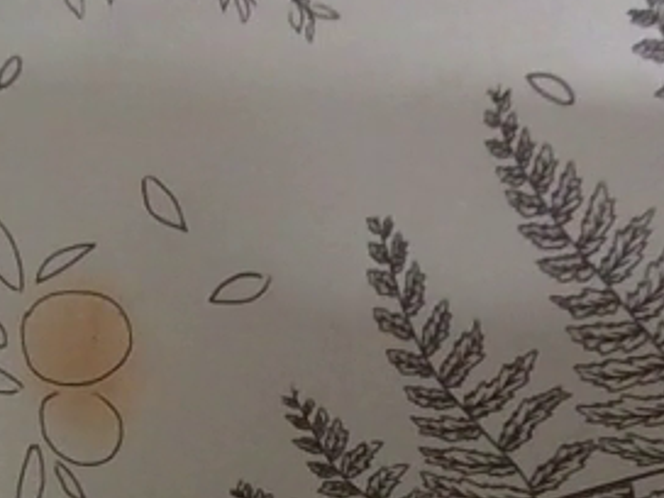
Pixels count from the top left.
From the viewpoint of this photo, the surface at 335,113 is 100 millimeters away.
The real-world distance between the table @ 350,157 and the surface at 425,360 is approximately 23 millimeters.
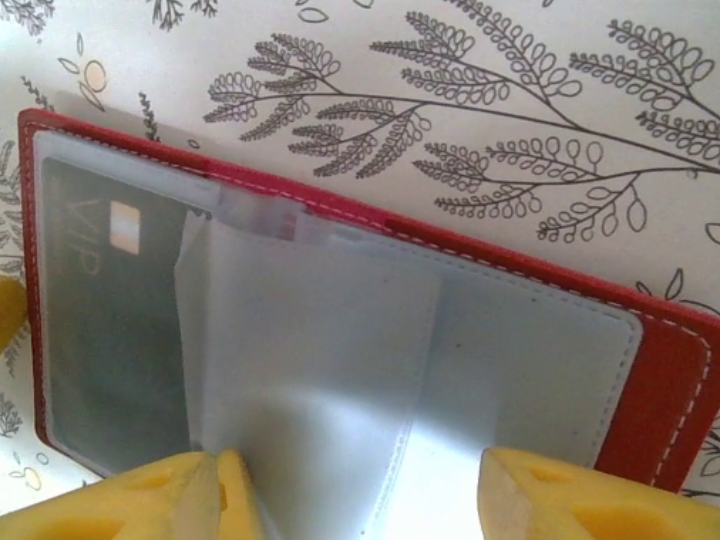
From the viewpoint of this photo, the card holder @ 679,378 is 86 millimeters away.
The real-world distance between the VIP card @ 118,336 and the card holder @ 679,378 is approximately 122 millimeters.
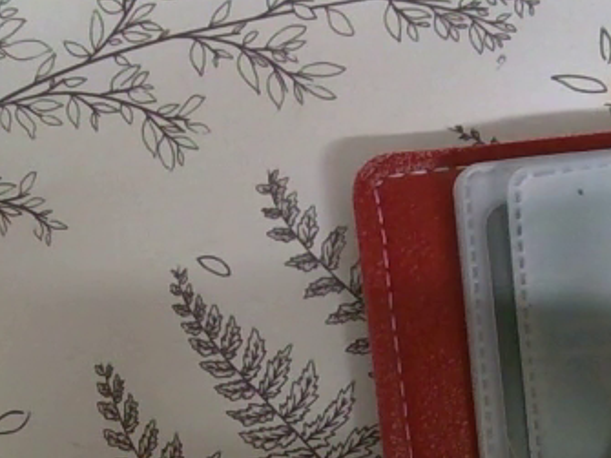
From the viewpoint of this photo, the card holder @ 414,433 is 94 millimeters away.
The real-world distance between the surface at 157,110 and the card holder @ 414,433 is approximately 60 millimeters.
